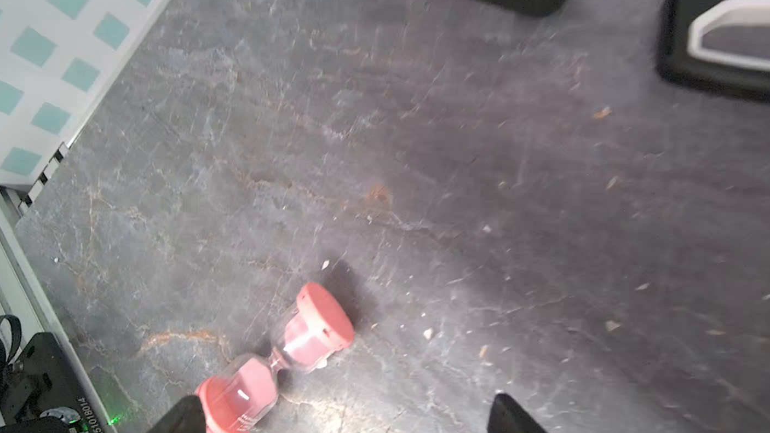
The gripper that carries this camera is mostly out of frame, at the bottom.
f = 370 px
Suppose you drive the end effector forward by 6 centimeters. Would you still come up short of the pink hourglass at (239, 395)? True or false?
true
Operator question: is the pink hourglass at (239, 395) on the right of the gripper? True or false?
false
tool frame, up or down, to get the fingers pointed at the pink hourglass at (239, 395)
down
